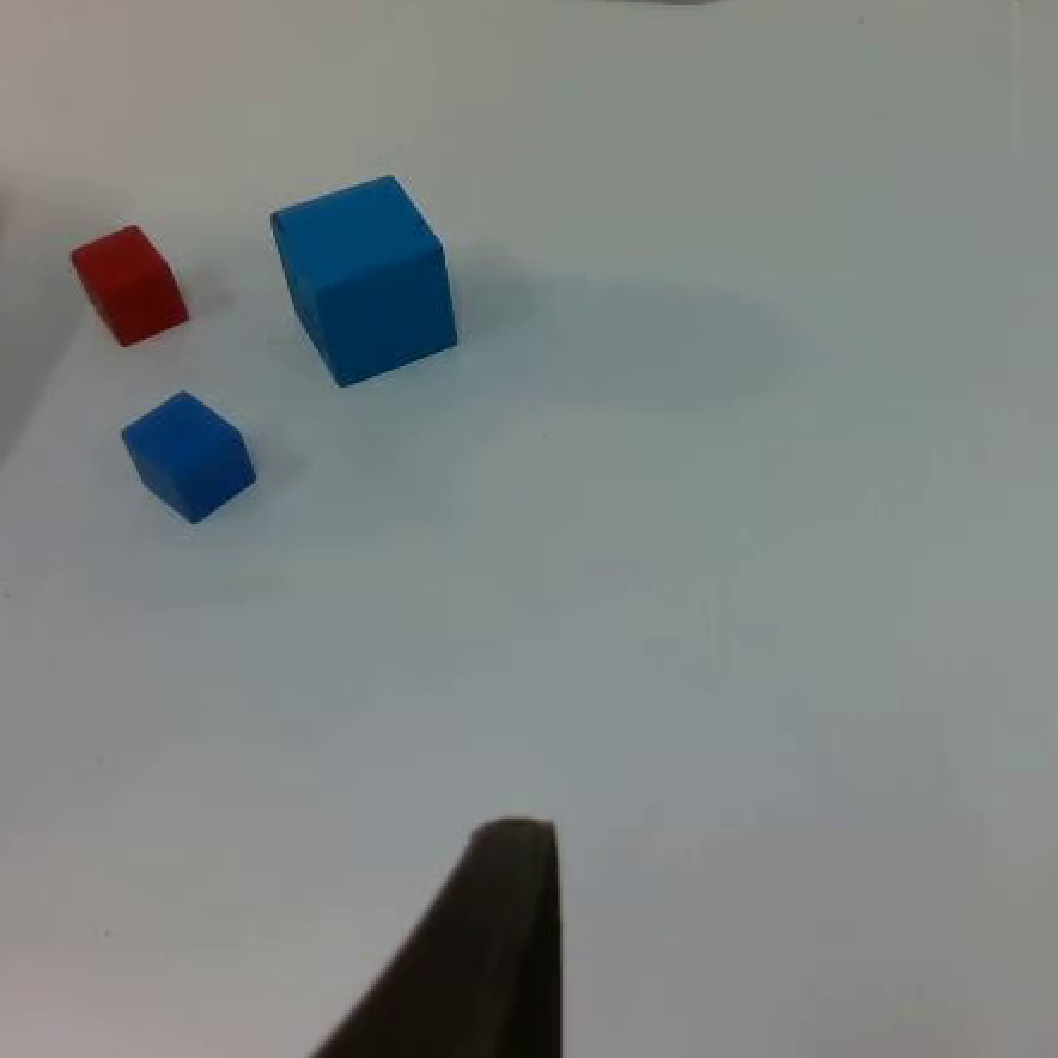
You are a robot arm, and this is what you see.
- Between the blue cube seen at <362, 257> and the red block seen at <128, 278>, which one has the shorter length in reality?
- the red block
- Left or right: which way does the blue cube seen at <362, 257> travel to reach the red block seen at <128, 278> in this shot?
- left
